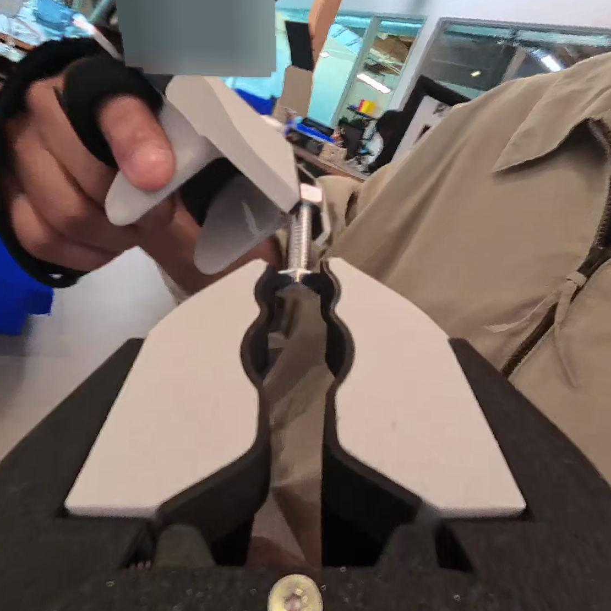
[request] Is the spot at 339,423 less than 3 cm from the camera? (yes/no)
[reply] no
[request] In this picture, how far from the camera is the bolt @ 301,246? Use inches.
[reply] The bolt @ 301,246 sits about 5.2 in away.
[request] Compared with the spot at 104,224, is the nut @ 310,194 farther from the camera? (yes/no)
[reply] no
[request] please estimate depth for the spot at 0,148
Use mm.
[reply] Looks like 186 mm.
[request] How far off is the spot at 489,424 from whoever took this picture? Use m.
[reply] Its depth is about 0.076 m.
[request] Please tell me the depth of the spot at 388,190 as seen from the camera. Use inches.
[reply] Maybe 16.7 in.
